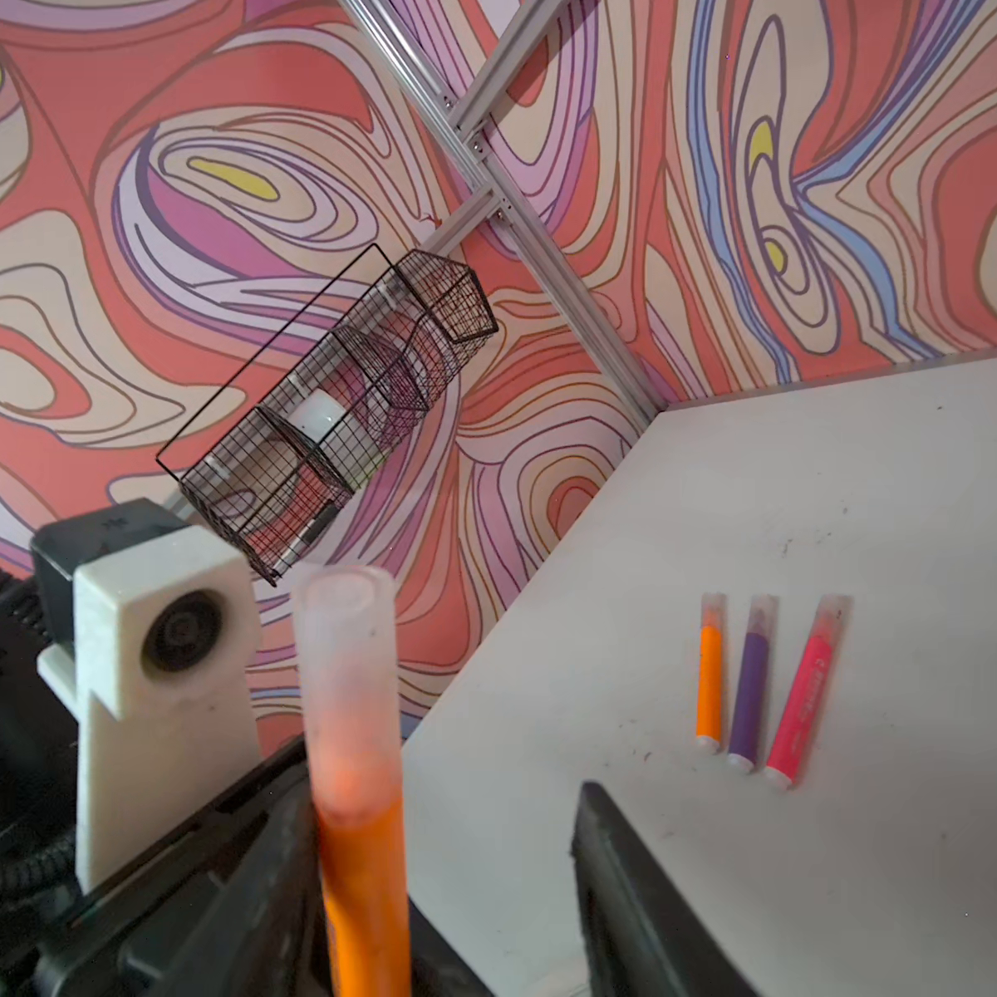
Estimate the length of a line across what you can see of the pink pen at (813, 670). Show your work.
Real span ≈ 13.4 cm
Endpoints: (776, 785), (839, 595)
Span in the image = sqrt((839 - 776)^2 + (785 - 595)^2) = 200 px
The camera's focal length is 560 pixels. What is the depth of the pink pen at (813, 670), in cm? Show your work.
Distance from the camera = focal length * real span / span in the image = 560 * 13.4 / 200 = 37.5 cm
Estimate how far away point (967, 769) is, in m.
0.283
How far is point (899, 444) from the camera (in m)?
0.458
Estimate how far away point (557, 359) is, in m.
0.809
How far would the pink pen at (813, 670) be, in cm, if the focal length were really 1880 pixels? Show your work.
Distance from the camera = focal length * real span / span in the image = 1880 * 13.4 / 200 = 126.0 cm
